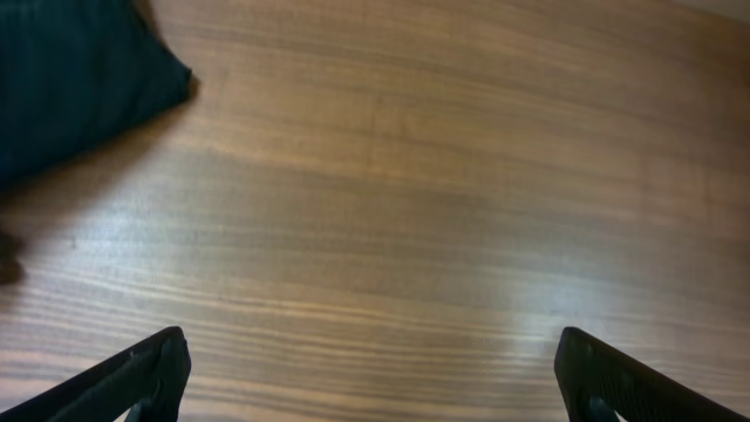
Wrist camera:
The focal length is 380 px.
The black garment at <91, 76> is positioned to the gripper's left.
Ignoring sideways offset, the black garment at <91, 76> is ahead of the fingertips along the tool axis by 25.7 cm.
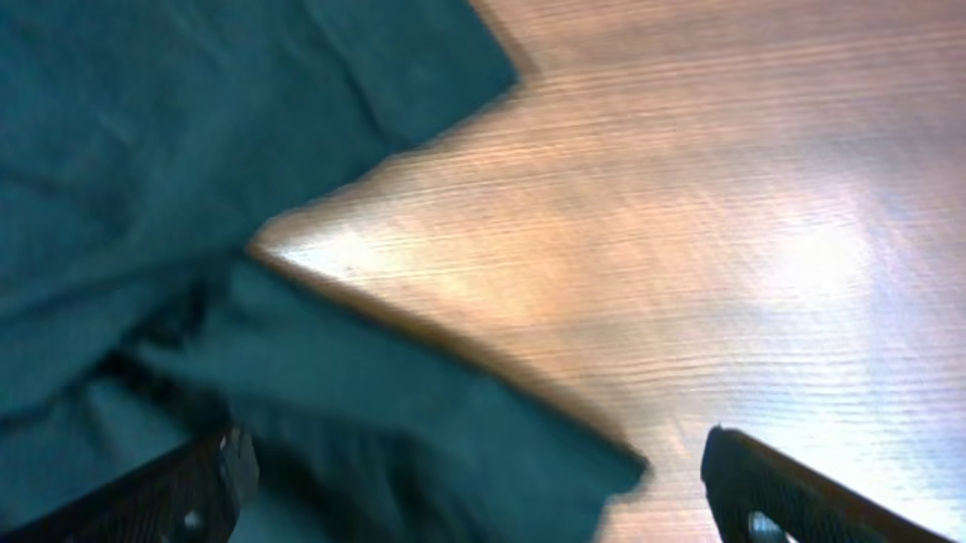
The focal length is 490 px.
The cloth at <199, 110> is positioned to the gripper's left.
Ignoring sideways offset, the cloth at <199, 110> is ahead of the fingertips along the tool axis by 13.3 cm.
